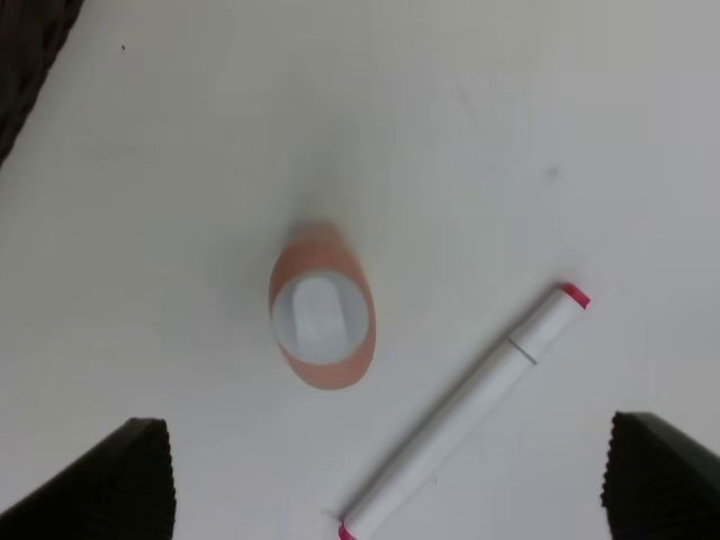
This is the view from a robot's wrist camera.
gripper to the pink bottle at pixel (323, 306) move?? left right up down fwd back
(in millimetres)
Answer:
Left 14 mm, up 1 mm, forward 54 mm.
